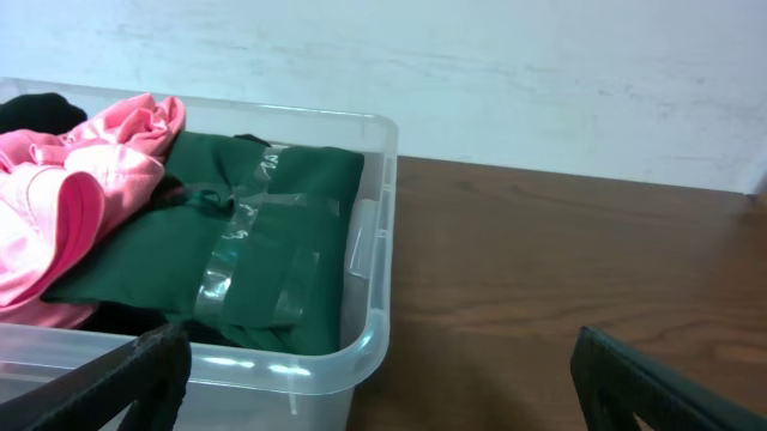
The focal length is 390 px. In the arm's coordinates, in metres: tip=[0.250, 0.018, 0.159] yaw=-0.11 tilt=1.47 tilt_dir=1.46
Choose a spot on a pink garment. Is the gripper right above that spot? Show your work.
Pink garment: pixel (72, 205)
Going straight down, the gripper lands: below the picture
Error right in the picture ≈ -0.128 m
Error up in the picture ≈ 0.075 m
Picture right, in the arm's axes = (cos(yaw), sin(yaw)) = (cos(-0.11), sin(-0.11)) = (0.994, -0.110)
Picture up, in the arm's axes = (-sin(yaw), cos(yaw)) = (0.110, 0.994)
Move = error right × picture right + error up × picture up = -0.128 × (0.994, -0.110) + 0.075 × (0.110, 0.994) = (-0.119, 0.089) m
Target = tip + move = (0.250, 0.018) + (-0.119, 0.089) = (0.131, 0.107) m
Distance to move = √((-0.119)² + 0.089²) = 0.149 m
Lined up (within 0.02 m)? 0.149 ≥ 0.02, so no
